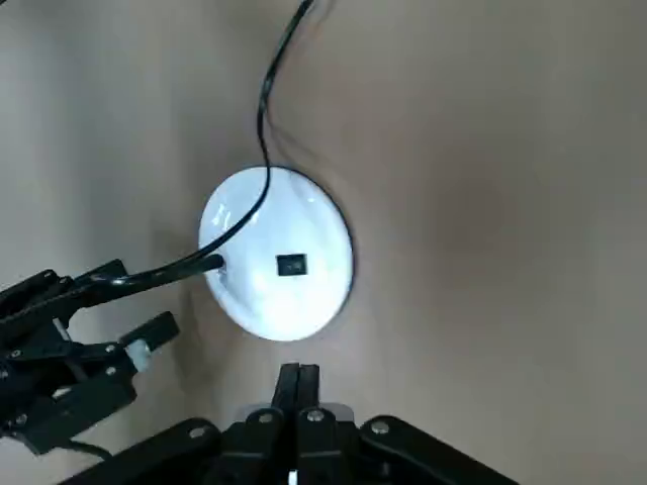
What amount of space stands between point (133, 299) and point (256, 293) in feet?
0.563

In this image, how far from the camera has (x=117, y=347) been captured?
0.243 metres

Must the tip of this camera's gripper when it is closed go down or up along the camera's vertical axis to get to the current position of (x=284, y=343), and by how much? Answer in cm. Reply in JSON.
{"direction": "down", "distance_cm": 2.8}

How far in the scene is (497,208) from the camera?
0.771 ft

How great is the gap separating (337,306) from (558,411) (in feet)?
0.508

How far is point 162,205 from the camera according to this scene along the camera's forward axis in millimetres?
361

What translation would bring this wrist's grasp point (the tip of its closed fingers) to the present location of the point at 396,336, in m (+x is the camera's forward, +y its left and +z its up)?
(0.124, -0.060, -0.012)

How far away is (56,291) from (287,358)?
0.580ft

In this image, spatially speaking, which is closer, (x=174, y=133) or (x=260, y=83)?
(x=260, y=83)

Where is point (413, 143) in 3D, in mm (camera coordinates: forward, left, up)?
(250, -57, 64)

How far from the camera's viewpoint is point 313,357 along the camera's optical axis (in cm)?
31.5

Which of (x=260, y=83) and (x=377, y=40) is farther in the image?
(x=260, y=83)

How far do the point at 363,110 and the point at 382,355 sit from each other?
174 mm

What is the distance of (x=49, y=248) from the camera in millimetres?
457

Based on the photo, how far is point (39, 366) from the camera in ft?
0.767

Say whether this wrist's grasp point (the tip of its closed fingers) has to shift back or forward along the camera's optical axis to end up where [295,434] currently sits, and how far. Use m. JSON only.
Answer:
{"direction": "back", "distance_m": 0.039}

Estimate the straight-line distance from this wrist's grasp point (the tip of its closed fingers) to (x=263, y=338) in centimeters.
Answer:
18.7

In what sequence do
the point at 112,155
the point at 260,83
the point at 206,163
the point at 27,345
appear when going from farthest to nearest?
the point at 112,155 > the point at 206,163 > the point at 260,83 > the point at 27,345

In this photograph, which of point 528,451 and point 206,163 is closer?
point 528,451

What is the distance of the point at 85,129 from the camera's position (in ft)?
1.282

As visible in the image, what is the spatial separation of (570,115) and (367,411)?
0.242 m

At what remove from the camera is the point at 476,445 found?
0.878ft

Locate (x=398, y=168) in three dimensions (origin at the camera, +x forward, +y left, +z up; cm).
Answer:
(25.7, -4.9, 5.0)

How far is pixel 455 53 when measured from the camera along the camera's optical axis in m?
0.230

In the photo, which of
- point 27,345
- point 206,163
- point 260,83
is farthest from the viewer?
point 206,163

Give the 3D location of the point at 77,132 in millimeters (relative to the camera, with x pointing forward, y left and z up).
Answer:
(397, 253, 114)

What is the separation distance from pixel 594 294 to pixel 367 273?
13.7 centimetres
